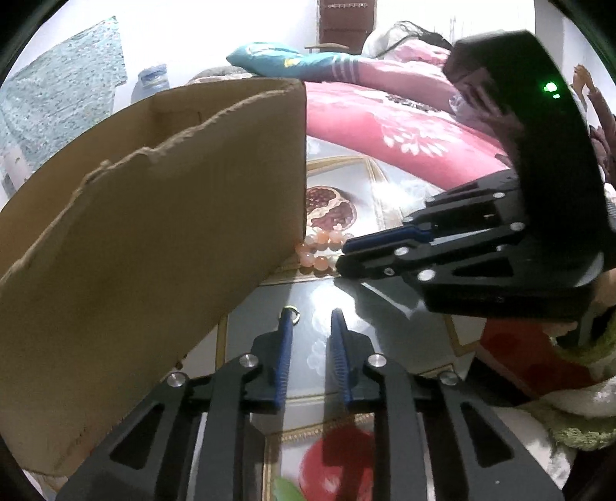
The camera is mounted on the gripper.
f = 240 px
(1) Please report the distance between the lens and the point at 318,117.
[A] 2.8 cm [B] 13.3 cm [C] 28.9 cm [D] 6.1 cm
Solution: [C]
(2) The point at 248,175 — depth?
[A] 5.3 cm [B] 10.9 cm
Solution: [B]
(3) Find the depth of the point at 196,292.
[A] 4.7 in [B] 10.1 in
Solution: [A]
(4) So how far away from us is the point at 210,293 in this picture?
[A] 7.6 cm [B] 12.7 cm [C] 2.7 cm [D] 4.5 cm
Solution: [B]
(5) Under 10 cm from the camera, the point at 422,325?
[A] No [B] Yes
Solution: [A]
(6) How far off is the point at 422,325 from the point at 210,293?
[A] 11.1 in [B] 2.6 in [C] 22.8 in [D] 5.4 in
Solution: [D]
